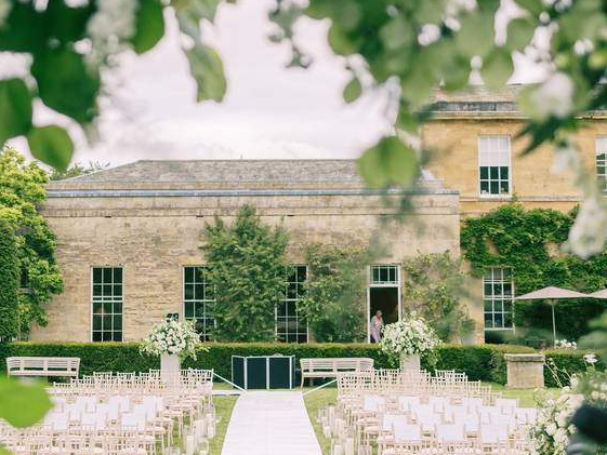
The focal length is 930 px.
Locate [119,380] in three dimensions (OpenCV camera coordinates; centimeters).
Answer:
(-374, 313, 1872)

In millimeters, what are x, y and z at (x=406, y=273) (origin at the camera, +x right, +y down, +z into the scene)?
(2905, 1317, 26820)

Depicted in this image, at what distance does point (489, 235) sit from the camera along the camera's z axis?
2843cm

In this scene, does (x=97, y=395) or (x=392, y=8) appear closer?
(x=392, y=8)

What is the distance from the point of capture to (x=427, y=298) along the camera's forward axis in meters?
26.3

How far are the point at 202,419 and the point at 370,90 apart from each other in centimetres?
1320

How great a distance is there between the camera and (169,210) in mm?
26884

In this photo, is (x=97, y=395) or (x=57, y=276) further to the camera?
(x=57, y=276)

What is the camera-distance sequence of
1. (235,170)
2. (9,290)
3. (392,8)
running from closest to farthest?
(392,8), (9,290), (235,170)

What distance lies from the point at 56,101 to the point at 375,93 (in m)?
0.48

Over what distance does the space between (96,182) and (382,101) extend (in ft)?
87.4

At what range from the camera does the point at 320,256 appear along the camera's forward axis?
26508 millimetres

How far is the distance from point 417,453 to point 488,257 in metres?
18.4

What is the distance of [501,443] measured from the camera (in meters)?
10.7

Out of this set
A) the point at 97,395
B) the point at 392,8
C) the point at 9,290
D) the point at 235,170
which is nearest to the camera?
the point at 392,8

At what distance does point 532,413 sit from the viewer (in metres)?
12.3

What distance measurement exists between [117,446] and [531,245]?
19.8m

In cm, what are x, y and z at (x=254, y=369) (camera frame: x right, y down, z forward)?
(-117, 339, 2230)

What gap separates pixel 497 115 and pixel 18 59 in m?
28.7

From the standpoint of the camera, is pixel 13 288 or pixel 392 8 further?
pixel 13 288

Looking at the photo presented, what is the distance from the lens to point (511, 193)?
95.0 ft

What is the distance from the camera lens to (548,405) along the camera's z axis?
671 centimetres

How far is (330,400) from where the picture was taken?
19524mm
